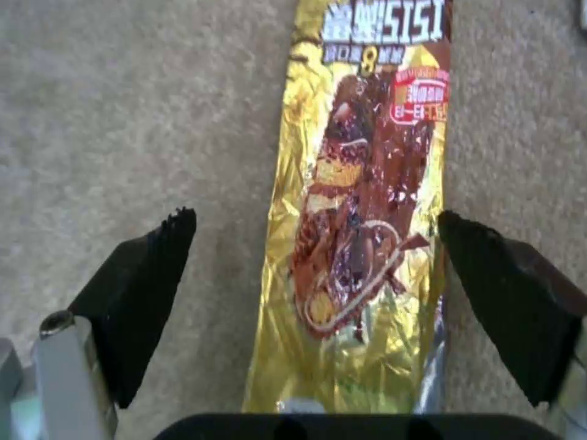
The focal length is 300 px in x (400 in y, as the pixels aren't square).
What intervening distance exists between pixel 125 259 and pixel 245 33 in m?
0.120

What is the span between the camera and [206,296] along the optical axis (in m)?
0.139

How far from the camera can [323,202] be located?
0.431 ft

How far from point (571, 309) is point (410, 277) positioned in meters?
0.054

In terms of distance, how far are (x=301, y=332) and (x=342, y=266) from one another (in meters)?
0.026

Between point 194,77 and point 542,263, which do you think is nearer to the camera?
point 542,263

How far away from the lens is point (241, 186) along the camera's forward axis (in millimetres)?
148

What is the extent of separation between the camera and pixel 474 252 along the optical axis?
0.329 ft

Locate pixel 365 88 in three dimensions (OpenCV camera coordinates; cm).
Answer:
(3.4, -4.7, 14.1)

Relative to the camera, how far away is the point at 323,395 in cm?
11.3

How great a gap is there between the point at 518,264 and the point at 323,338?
0.218ft

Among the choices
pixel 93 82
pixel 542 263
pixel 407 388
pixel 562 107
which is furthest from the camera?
pixel 93 82

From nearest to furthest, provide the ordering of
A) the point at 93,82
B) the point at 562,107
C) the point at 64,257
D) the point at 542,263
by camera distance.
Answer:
the point at 542,263 → the point at 562,107 → the point at 64,257 → the point at 93,82

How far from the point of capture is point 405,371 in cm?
11.1

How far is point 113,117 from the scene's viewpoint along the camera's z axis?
168 millimetres

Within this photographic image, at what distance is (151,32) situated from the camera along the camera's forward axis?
6.95 inches

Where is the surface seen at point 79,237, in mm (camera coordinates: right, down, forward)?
(-113, 6, 155)

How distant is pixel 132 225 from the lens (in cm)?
15.2

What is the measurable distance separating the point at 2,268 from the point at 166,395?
0.109m

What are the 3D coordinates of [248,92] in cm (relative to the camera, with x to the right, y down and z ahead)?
(-2.4, -5.1, 15.8)

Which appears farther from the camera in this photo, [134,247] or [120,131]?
[120,131]

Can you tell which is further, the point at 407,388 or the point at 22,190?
the point at 22,190

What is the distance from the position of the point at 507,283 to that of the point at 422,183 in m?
0.049
